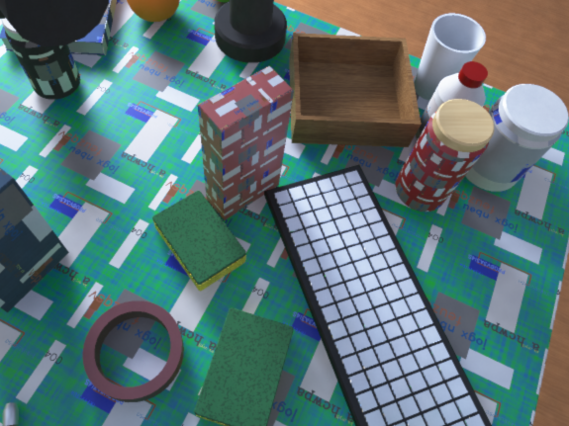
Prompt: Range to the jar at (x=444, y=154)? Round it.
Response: It's roughly 53 centimeters from the lens.

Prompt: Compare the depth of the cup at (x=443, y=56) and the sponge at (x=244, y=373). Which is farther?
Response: Farther: the cup

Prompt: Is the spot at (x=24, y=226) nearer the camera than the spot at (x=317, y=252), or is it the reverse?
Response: The spot at (x=24, y=226) is closest.

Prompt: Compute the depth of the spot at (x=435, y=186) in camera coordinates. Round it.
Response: That's 58 centimeters.

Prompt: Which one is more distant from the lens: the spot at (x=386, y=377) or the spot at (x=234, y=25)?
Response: Farther: the spot at (x=234, y=25)

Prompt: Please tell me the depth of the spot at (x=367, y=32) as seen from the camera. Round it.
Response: Around 173 centimeters.

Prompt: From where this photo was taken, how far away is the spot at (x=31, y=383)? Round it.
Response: Roughly 51 centimeters from the viewpoint.

